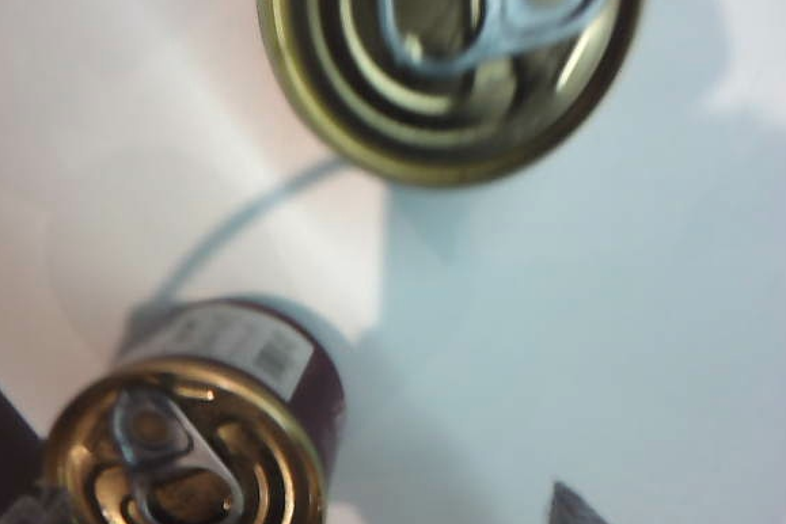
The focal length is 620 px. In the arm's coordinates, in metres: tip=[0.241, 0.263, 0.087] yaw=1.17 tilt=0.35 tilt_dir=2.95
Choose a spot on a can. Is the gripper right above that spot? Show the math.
Can: at (437, 75)
Spot straight below the gripper: (335, 414)
Offset right in the picture: about 0.018 m
Offset up in the picture: about 0.063 m
Picture right, in the arm's axes = (cos(yaw), sin(yaw)) = (cos(1.17), sin(1.17)) = (0.390, 0.921)
Picture up, in the arm's axes = (-sin(yaw), cos(yaw)) = (-0.921, 0.390)
Move = offset right * picture right + offset up * picture up = 0.018 * (0.390, 0.921) + 0.063 * (-0.921, 0.390) = (-0.051, 0.041) m
New position = tip + move = (0.241, 0.263) + (-0.051, 0.041) = (0.190, 0.304) m
Distance to move = sqrt((-0.051)^2 + 0.041^2) = 0.065 m
Lined up (within 0.02 m)? 0.065 >= 0.02, so no
